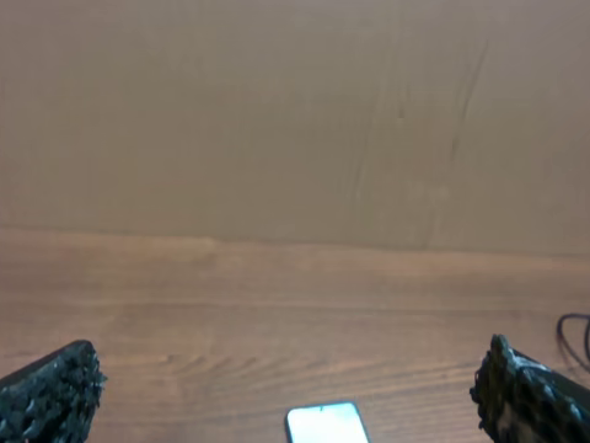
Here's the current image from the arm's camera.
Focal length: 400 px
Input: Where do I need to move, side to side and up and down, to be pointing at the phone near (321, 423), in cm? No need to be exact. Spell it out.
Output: right three centimetres and down twenty-eight centimetres
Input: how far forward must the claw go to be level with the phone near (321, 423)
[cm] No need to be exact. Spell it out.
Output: twenty centimetres
